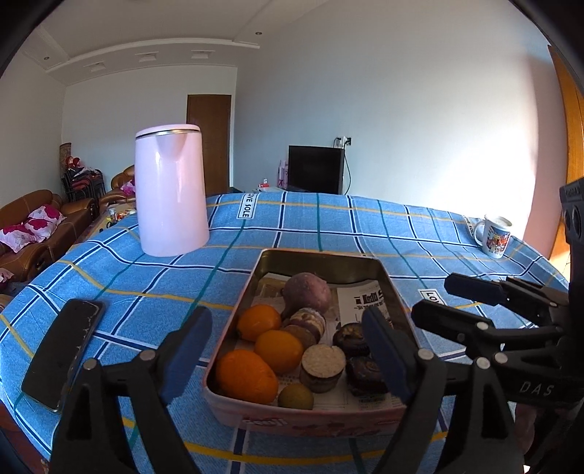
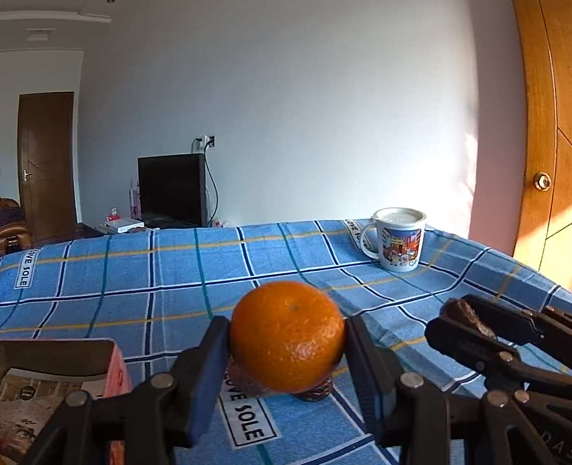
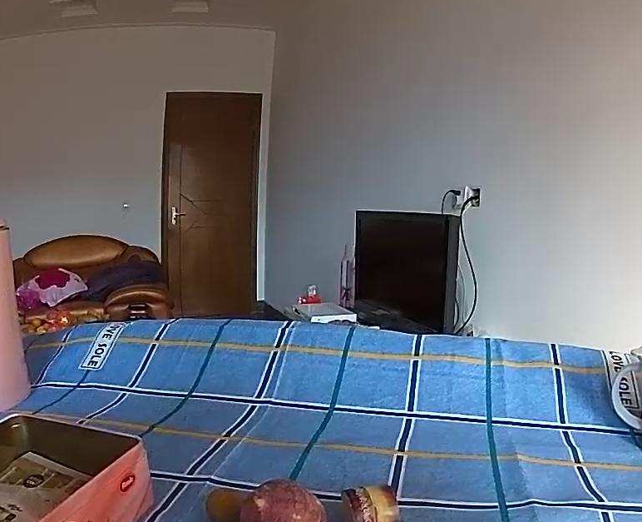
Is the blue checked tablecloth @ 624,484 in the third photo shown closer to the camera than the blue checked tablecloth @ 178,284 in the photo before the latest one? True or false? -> True.
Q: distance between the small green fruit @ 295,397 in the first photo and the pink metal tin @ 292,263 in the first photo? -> 6.9 inches.
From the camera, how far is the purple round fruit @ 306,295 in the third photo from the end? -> 8.0 inches.
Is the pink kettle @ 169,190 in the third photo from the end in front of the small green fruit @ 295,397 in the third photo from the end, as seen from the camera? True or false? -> False.
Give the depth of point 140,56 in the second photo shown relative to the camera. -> 83.9 inches.
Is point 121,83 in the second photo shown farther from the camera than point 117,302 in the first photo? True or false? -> True.
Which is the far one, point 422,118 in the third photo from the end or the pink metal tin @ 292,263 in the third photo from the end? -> Point 422,118 in the third photo from the end.
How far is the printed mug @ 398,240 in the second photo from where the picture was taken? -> 18.9 inches.
